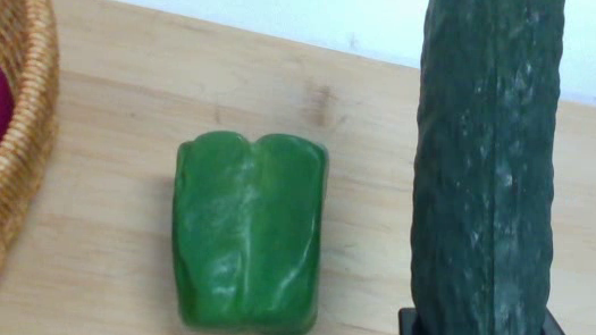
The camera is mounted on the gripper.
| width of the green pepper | 5.6 centimeters |
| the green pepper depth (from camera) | 26.4 centimeters |
